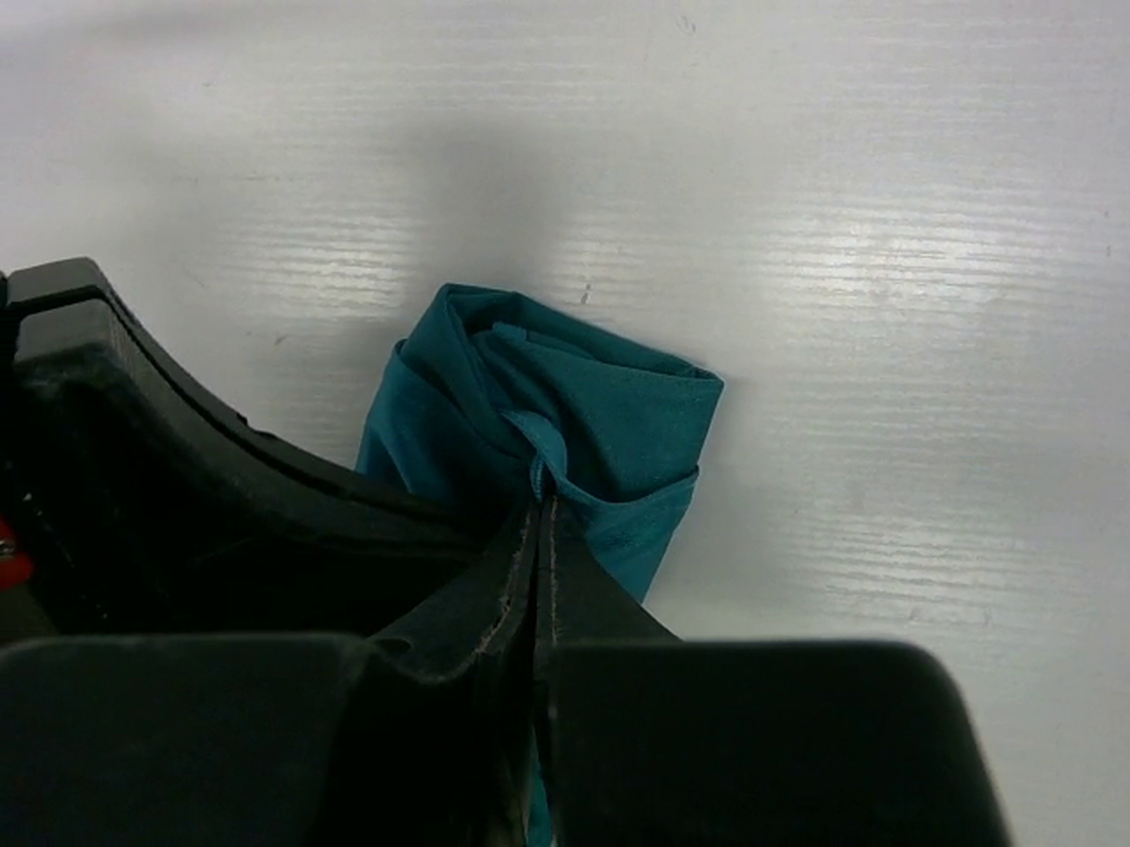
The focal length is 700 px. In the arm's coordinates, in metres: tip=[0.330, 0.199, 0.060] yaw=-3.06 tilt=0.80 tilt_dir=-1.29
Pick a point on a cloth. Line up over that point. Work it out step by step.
Cloth: pixel (507, 397)
Going straight down, the gripper lands at: (576, 489)
Gap right in the picture: about -0.011 m
Gap up in the picture: about 0.025 m
Picture right, in the arm's axes = (cos(yaw), sin(yaw)) = (cos(-3.06), sin(-3.06)) = (-0.997, -0.082)
Picture up, in the arm's axes = (-sin(yaw), cos(yaw)) = (0.082, -0.997)
Move = gap right * picture right + gap up * picture up = -0.011 * (-0.997, -0.082) + 0.025 * (0.082, -0.997) = (0.013, -0.024) m
Target = tip + move = (0.330, 0.199) + (0.013, -0.024) = (0.343, 0.175) m
Distance to move = sqrt(0.013^2 + (-0.024)^2) = 0.027 m
Already lined up (within 0.02 m)? 0.027 >= 0.02, so no
